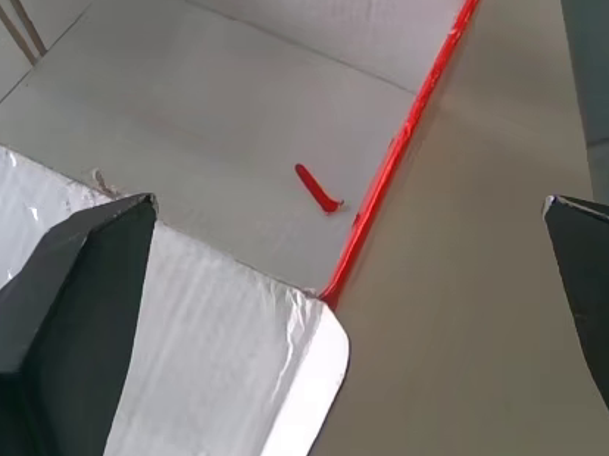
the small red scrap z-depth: 10.3 in.
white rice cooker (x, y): No white rice cooker in view.
